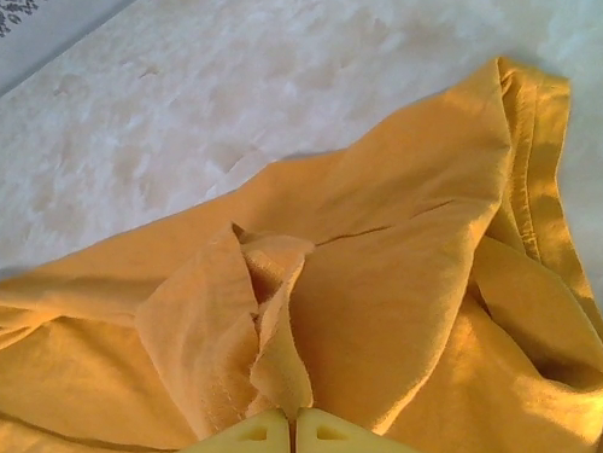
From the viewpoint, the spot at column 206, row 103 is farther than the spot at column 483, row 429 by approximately 0.204 m.
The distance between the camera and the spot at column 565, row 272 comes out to 0.223 m.
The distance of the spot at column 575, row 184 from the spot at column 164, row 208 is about 0.293 m.
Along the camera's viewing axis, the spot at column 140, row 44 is 0.494 m out.
